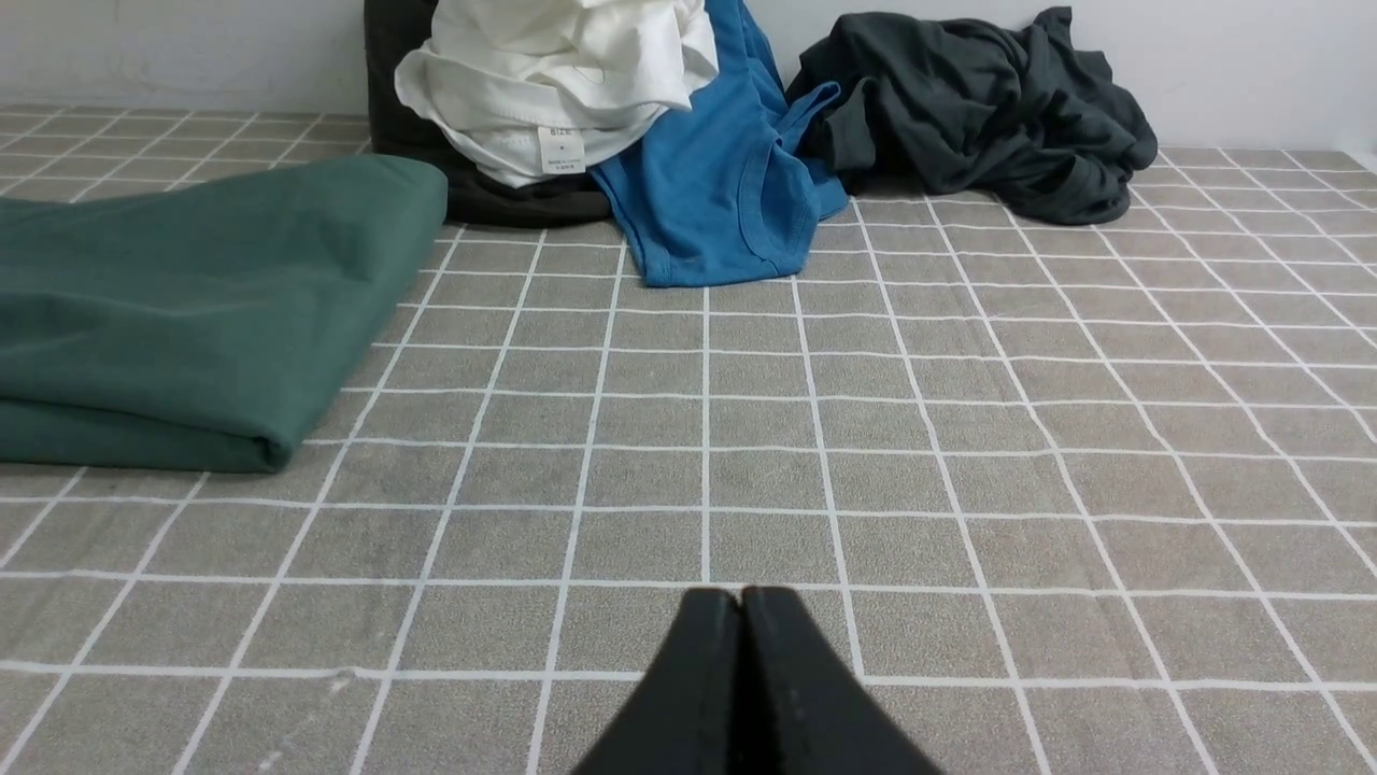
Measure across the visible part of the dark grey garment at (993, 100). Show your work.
Real size: about 25.2 cm
Endpoints: (801, 56), (1155, 138)
Size in pixels = sqrt((1155 - 801)^2 + (138 - 56)^2) = 363 px
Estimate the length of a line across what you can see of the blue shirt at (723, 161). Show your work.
Real size: about 11.9 cm
Endpoints: (659, 118), (816, 225)
Size in pixels = sqrt((816 - 659)^2 + (225 - 118)^2) = 190 px
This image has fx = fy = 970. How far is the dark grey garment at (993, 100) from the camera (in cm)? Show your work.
Depth = focal length * real size / size in pixels = 970 * 25.2 / 363 = 67.3 cm
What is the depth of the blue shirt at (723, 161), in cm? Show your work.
Depth = focal length * real size / size in pixels = 970 * 11.9 / 190 = 60.8 cm
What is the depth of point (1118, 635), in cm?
33.0
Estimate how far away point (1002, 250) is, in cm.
60.0
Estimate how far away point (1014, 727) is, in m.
0.294
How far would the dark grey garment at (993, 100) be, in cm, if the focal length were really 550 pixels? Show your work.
Depth = focal length * real size / size in pixels = 550 * 25.2 / 363 = 38.2 cm
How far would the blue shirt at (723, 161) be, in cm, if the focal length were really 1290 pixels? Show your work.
Depth = focal length * real size / size in pixels = 1290 * 11.9 / 190 = 80.8 cm
